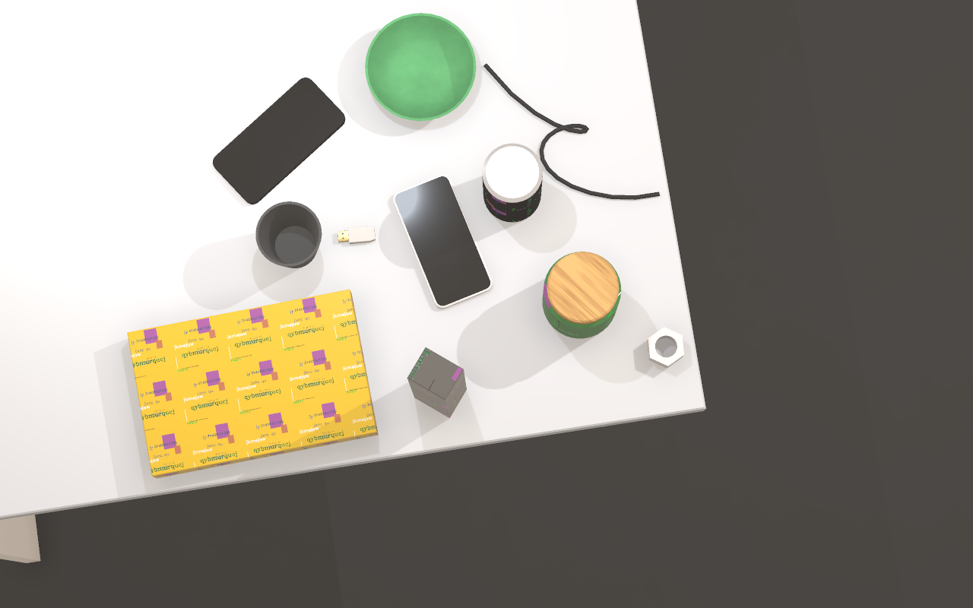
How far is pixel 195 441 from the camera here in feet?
7.962

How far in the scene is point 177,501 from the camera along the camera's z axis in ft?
10.212

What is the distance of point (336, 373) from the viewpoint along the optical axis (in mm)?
2437

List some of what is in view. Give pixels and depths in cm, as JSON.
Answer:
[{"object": "box", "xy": [437, 382], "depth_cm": 227.8}]

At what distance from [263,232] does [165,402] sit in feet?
0.714

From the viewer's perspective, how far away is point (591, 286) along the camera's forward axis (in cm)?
237.4

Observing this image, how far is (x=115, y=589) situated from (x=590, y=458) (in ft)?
2.288

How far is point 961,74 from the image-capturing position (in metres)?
3.197

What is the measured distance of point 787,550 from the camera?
3.095 metres

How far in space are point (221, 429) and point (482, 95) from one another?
48.5cm

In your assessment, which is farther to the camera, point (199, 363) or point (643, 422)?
point (643, 422)

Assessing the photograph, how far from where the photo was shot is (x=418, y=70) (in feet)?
8.270

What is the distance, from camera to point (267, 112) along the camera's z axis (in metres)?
2.510

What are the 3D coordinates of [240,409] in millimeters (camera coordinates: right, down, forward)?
(-273, 117, 2432)

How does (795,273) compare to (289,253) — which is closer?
(289,253)

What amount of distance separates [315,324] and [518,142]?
316 mm

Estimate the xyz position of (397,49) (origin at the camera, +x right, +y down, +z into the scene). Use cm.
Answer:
(-10.3, -29.4, 252.1)
